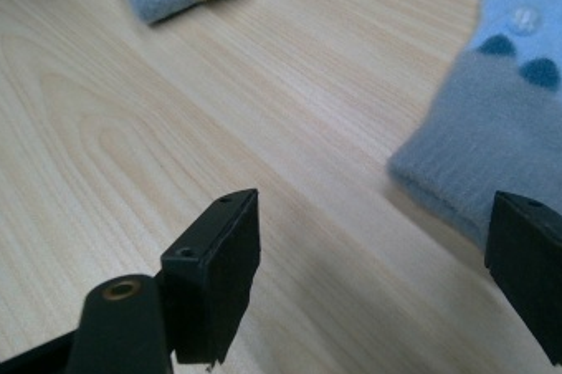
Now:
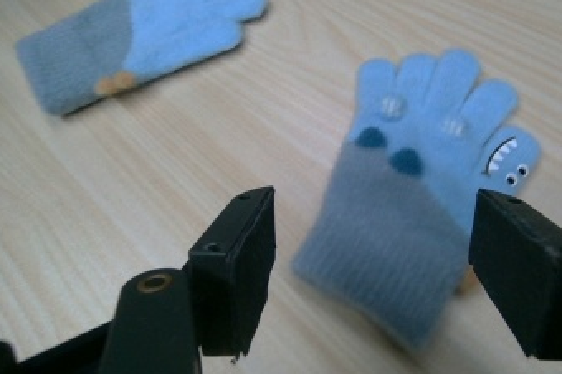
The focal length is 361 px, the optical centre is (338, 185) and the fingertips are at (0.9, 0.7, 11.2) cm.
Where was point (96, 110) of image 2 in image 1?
[186, 18]
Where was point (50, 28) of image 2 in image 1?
out of view
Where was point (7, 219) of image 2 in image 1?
[104, 123]
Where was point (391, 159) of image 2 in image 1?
[520, 70]
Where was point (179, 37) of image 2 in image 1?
out of view
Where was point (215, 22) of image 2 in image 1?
out of view
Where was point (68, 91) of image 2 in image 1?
out of view
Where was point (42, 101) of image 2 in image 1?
[134, 2]
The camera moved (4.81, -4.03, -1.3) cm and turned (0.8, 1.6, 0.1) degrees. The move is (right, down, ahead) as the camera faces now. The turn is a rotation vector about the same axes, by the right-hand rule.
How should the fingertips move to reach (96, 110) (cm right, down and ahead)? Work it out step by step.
Same point in image 1: (186, 18)
Lens distortion: small
Without the rotation = (186, 18) rotated by (-0.8, -1.6, -0.1) degrees = (175, 22)
Disparity in y = 22 − 110 = -88 px
Pixels from centre = 22 − 185 = -163 px
Depth = (focal length × move down − pixels from centre × move ahead) / disparity = (361 × (-4.03) − (-163) × (-1.3)) / (-88) = (-1454.83 − 211.9) / (-88) = -1666.73 / (-88) = 18.9 cm
Right of the camera = (x − centre x) × depth / focal length = (96 − 338) × 18.9 / 361 = -12.7 cm
Down from the camera = (y − centre y) × depth / focal length = (110 − 185) × 18.9 / 361 = -3.9 cm
Offset = (right, down, depth) − fingertips = (-12.7, -3.9, 18.9) − (0.9, 0.7, 11.2) = (-13.6, -4.6, 7.7) cm
Would closing now pinch that exact spot? no
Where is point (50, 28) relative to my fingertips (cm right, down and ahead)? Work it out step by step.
Same point in image 1: out of view, so can't triangulate
Depth ≈ 19.4 cm
Right of the camera ≈ -15.7 cm
Down from the camera ≈ -8.5 cm
Offset = (right, down, depth) − fingertips = (-15.7, -8.5, 19.4) − (0.9, 0.7, 11.2) = (-16.6, -9.2, 8.2) cm
Would closing now pinch that exact spot? no
